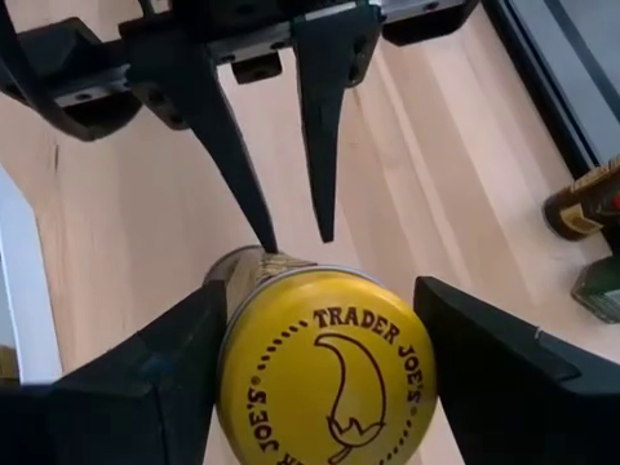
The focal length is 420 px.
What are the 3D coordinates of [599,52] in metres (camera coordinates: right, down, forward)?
(1.164, -0.727, 1.785)

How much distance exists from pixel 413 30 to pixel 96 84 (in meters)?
0.137

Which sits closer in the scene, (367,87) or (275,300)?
(275,300)

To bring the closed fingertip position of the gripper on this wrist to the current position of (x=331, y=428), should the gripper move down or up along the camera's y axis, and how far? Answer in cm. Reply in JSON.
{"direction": "down", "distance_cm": 1.9}

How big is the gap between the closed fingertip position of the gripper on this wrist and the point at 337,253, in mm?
257

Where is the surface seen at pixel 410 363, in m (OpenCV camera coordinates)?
(0.019, 0.025, 0.084)

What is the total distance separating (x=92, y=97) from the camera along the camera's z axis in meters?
0.160

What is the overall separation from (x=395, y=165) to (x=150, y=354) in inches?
14.50

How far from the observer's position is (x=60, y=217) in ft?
1.086

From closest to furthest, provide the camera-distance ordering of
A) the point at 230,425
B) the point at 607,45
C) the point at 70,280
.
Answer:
the point at 230,425 < the point at 70,280 < the point at 607,45

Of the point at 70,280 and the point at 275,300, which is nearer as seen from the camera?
the point at 275,300

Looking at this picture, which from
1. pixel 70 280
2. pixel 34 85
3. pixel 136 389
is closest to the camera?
pixel 136 389

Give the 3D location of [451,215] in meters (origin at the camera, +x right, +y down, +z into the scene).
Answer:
(0.130, -0.016, 0.400)

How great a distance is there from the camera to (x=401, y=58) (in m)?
0.459

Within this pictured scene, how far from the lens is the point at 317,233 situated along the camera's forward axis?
0.369m

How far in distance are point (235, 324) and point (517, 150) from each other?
0.435 m

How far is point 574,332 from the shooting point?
381 mm

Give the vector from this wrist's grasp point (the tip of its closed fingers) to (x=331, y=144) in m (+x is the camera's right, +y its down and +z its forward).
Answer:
(0.006, -0.050, 0.040)

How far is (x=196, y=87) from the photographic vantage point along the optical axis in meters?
0.140

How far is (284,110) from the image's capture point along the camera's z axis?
40.8 cm

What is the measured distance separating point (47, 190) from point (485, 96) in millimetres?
440

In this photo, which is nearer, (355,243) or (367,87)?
(355,243)

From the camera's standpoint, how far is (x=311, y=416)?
79 mm

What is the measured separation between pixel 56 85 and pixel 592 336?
437mm

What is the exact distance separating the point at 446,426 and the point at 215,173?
0.281 meters

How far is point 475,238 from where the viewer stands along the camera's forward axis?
397 mm

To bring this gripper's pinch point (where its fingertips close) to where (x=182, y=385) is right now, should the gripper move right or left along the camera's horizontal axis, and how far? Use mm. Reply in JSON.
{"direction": "left", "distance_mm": 22}
